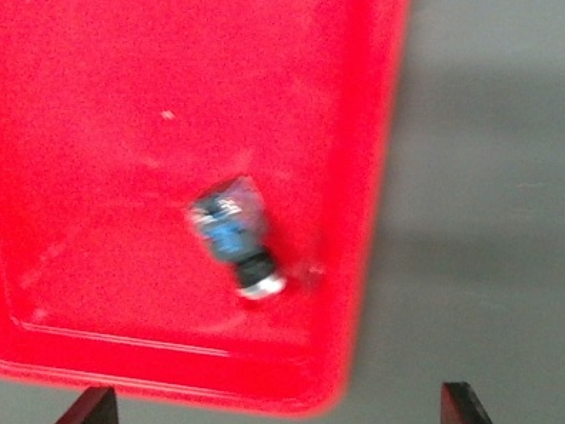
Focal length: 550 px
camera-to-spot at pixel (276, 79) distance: 304 mm
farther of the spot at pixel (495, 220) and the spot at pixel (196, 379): the spot at pixel (196, 379)
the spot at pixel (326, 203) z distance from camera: 330 mm
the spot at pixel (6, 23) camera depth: 312 mm
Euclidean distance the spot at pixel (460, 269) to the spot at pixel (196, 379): 194 mm
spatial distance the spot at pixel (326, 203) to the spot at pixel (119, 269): 148 mm
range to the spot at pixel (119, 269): 374 mm
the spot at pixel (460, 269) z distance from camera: 342 mm
